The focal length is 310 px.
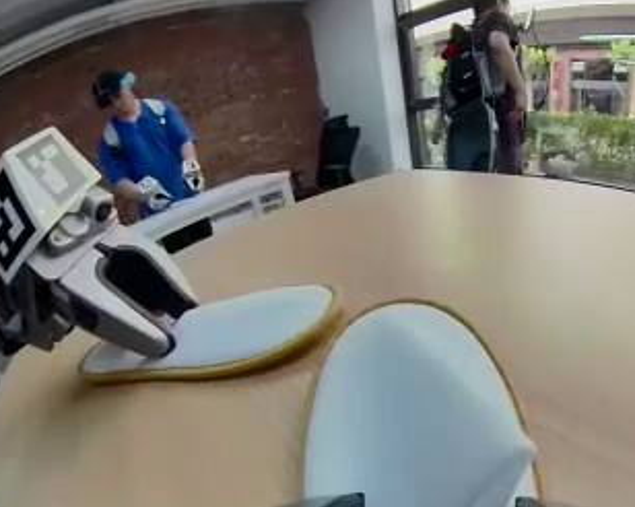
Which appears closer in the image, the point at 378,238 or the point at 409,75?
the point at 378,238

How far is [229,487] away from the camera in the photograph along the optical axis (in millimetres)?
126

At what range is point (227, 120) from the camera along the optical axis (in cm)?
340.0

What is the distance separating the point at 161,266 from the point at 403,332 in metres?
0.254

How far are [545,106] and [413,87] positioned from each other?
1.310 metres

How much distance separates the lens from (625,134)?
56.27 inches

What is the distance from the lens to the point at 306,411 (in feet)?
0.513

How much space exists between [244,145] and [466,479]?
3739 millimetres

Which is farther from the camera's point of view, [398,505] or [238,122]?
[238,122]

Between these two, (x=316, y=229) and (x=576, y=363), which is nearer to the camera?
(x=576, y=363)

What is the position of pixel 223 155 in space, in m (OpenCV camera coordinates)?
(-0.978, -1.005, 3.452)

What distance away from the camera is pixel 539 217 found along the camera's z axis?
34.0 centimetres

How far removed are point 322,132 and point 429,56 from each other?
1.225 metres

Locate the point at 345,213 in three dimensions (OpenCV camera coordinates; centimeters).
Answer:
(4.6, -6.8, 55.2)

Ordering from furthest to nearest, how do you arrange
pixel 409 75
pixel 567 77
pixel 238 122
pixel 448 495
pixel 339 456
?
pixel 238 122
pixel 409 75
pixel 567 77
pixel 339 456
pixel 448 495

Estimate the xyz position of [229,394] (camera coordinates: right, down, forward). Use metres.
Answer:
(-0.059, 0.084, 0.190)

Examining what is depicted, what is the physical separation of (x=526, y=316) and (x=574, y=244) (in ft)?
0.502

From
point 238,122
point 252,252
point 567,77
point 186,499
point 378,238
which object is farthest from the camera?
point 238,122

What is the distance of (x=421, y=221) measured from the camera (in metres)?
0.416

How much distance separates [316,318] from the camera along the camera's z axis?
0.215 m

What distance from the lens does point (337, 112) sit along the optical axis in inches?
141.75

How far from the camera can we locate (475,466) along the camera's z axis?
0.078 metres

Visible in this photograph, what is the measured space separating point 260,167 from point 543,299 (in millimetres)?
3667
